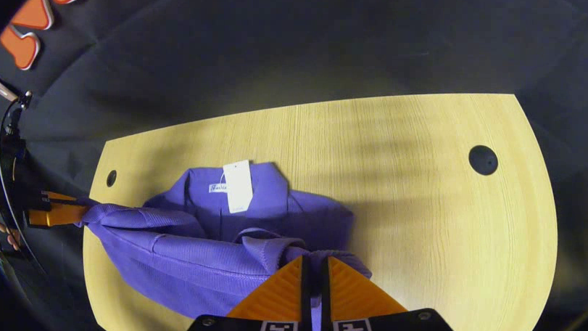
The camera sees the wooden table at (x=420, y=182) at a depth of 30 centimetres.
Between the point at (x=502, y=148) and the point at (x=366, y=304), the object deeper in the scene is the point at (x=502, y=148).
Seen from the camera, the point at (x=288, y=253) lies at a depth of 15 centimetres.
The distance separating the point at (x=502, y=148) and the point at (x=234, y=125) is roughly 50 centimetres.
